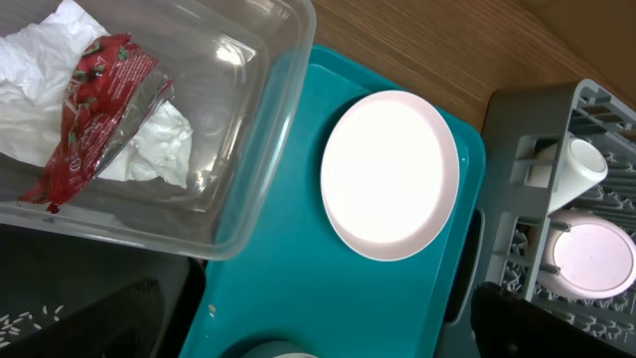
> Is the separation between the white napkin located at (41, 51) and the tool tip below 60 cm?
Yep
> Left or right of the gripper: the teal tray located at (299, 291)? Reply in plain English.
The lateral correction needed for the teal tray located at (299, 291) is to the left.
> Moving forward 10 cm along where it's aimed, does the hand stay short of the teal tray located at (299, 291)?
Yep
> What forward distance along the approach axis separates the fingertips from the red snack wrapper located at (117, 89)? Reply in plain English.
Along where the gripper points, the separation between its tips and the red snack wrapper located at (117, 89) is 15 cm.
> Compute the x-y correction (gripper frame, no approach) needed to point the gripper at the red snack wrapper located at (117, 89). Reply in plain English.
In the gripper's frame, pointing the fingers straight at the red snack wrapper located at (117, 89) calls for a shift of 13 cm to the left and 3 cm up.
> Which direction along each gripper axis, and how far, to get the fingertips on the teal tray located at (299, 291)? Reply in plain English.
The TCP reaches the teal tray located at (299, 291) after a tool-frame translation of 2 cm to the left, 18 cm down and 18 cm forward.
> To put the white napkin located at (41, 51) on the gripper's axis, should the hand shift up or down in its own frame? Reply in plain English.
To aim directly at the white napkin located at (41, 51), the end effector must shift, in its own frame, up.
